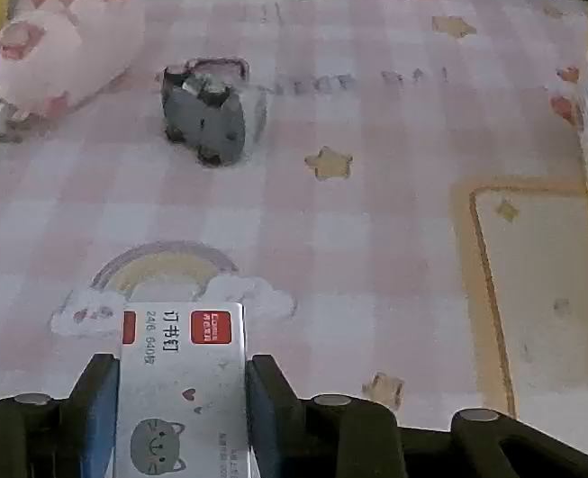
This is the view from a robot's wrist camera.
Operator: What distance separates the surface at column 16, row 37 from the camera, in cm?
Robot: 34.3 centimeters
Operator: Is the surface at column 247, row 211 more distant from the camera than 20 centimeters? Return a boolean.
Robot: true
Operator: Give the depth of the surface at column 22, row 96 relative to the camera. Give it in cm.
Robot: 35.0 centimeters
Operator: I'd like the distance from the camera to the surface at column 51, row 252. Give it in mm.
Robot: 304 millimeters
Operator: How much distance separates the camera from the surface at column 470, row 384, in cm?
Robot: 25.9 centimeters
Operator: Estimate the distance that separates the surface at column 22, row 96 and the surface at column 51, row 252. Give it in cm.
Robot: 10.5 centimeters
